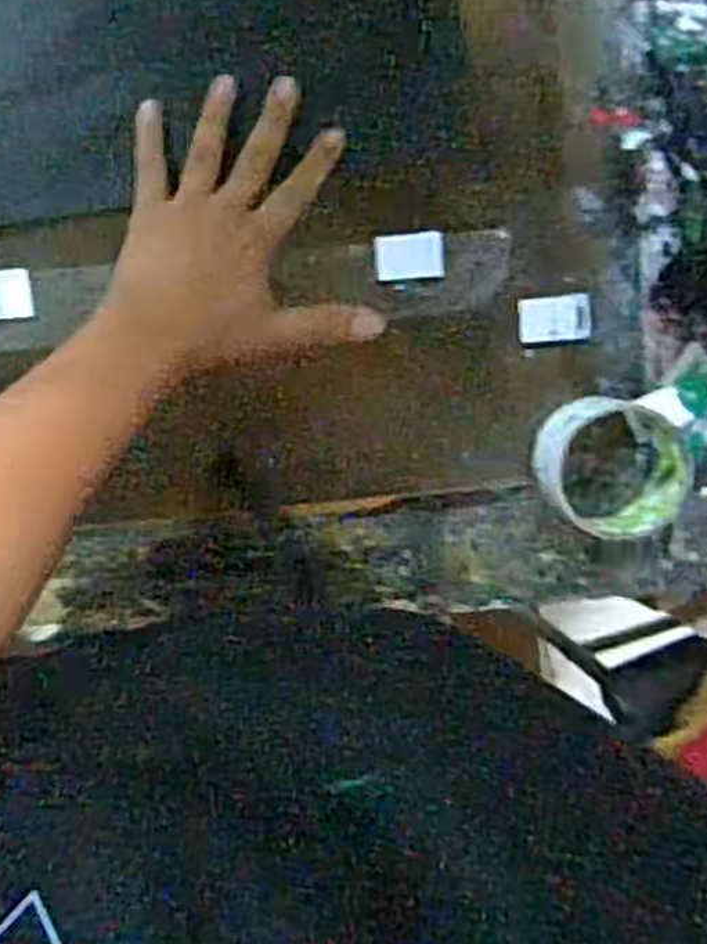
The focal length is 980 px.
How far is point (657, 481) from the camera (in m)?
0.60
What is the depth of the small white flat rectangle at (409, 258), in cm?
60.9
